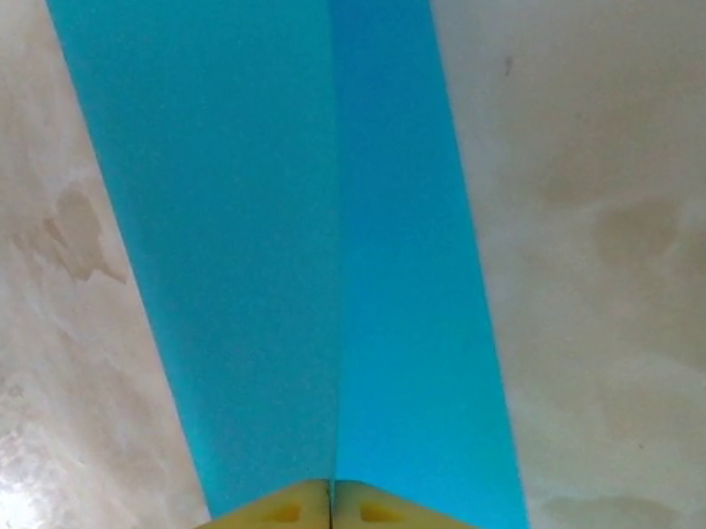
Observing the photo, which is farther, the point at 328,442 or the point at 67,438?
the point at 67,438

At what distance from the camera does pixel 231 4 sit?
9.6 cm

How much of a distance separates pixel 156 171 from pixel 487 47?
78 mm

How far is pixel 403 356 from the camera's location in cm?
9.7

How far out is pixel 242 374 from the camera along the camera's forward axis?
0.135 metres

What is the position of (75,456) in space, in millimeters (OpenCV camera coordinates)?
(-120, 83, 269)

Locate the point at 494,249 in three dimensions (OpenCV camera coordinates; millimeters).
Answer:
(18, -2, 85)

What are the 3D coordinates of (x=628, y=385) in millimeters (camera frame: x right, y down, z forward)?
(34, 15, 79)

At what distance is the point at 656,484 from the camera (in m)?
0.082

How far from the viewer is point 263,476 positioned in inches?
5.76

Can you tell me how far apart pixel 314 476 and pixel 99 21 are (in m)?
0.101

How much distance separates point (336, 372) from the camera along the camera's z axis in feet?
0.359

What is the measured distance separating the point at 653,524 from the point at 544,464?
0.015 meters

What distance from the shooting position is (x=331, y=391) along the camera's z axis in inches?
4.49

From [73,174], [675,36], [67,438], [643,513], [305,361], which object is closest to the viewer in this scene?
[675,36]

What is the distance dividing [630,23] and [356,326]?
56 millimetres

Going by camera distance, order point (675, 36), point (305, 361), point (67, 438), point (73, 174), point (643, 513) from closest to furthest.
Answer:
point (675, 36), point (643, 513), point (305, 361), point (73, 174), point (67, 438)

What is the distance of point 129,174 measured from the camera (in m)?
0.139

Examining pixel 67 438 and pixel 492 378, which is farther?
pixel 67 438

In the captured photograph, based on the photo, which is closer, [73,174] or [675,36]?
[675,36]

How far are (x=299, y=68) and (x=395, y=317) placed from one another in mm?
38

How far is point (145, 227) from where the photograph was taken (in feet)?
0.471

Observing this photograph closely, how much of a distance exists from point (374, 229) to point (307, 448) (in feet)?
0.186
